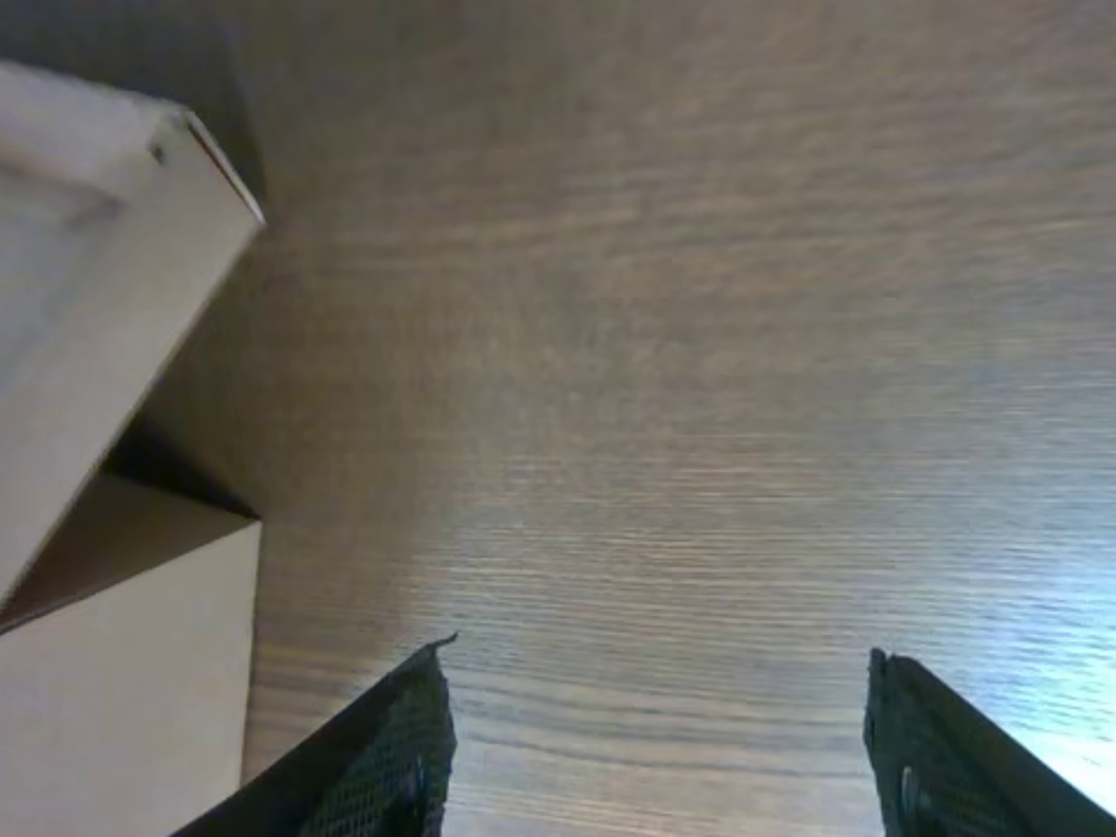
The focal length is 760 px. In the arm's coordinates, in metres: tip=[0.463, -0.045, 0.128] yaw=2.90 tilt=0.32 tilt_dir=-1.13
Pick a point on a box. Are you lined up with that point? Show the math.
Box: at (59, 745)
Going straight down, the gripper lands at: (762, 454)
Gap right in the image ≈ -0.180 m
Gap up in the image ≈ -0.072 m
Image right, in the arm's axes = (cos(yaw), sin(yaw)) = (cos(2.90), sin(2.90)) = (-0.971, 0.239)
Image up, in the arm's axes = (-sin(yaw), cos(yaw)) = (-0.239, -0.971)
Move = gap right × image right + gap up × image up = -0.180 × (-0.971, 0.239) + (-0.072) × (-0.239, -0.971) = (0.192, 0.027) m
New position = tip + move = (0.463, -0.045) + (0.192, 0.027) = (0.655, -0.018) m
Distance to move = √(0.192² + 0.027²) = 0.194 m
Lined up (within 0.02 m)? 0.194 ≥ 0.02, so no
